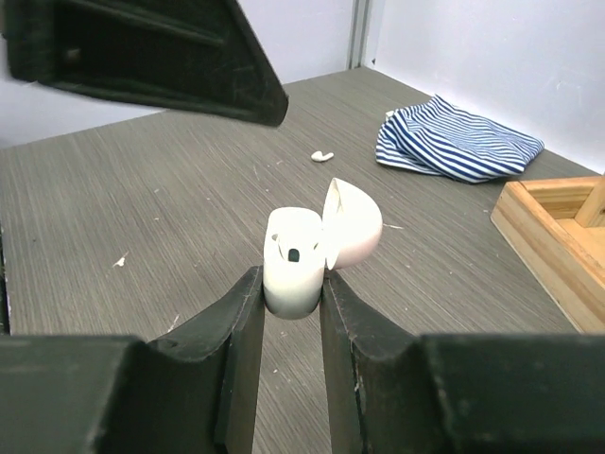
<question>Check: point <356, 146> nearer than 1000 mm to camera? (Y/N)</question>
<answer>Y.</answer>
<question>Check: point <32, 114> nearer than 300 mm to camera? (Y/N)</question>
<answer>N.</answer>
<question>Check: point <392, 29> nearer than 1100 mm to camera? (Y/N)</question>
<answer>Y.</answer>
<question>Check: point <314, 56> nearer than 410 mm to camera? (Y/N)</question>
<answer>N.</answer>
